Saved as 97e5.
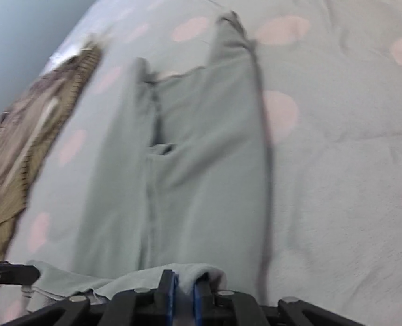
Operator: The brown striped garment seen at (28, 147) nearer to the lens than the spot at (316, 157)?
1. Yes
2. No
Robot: 2. No
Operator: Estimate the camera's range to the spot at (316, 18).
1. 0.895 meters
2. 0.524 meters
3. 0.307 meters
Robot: 3. 0.307 meters
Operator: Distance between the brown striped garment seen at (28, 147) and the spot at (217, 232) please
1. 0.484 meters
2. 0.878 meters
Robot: 1. 0.484 meters
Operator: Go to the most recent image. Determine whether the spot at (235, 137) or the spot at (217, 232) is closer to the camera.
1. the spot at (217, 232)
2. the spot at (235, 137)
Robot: 1. the spot at (217, 232)
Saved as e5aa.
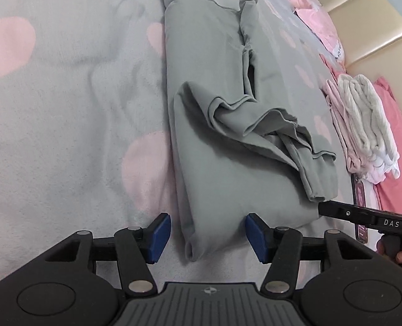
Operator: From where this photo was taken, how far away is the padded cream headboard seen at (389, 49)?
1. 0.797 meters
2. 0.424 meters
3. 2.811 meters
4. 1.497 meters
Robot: 1. 0.797 meters
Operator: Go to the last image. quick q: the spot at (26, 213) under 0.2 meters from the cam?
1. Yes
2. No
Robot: 1. Yes
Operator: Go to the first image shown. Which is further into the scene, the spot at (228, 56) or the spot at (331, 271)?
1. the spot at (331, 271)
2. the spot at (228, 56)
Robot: 2. the spot at (228, 56)
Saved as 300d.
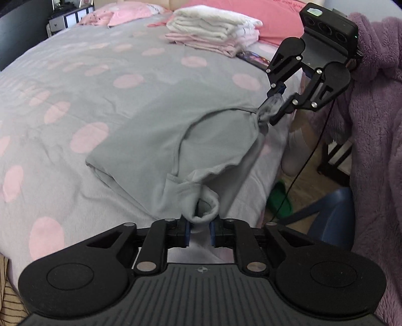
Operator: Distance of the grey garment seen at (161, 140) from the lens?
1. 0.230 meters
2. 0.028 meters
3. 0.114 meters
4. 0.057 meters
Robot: 1. 0.230 meters
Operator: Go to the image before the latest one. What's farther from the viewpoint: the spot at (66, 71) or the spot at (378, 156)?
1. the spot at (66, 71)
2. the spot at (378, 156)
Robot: 2. the spot at (378, 156)
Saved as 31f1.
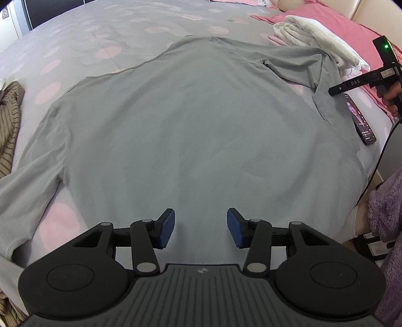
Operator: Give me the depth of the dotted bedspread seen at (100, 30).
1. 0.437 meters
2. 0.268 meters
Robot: 1. 0.437 meters
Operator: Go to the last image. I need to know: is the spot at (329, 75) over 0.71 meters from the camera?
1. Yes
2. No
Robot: 2. No
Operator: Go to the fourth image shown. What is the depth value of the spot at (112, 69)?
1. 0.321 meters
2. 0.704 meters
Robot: 1. 0.321 meters
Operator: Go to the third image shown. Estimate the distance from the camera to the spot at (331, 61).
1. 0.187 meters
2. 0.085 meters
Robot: 1. 0.187 meters
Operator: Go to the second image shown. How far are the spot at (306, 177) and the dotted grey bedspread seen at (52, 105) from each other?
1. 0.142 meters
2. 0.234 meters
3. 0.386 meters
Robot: 2. 0.234 meters
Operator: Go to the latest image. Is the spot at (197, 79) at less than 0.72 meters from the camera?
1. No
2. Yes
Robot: 2. Yes
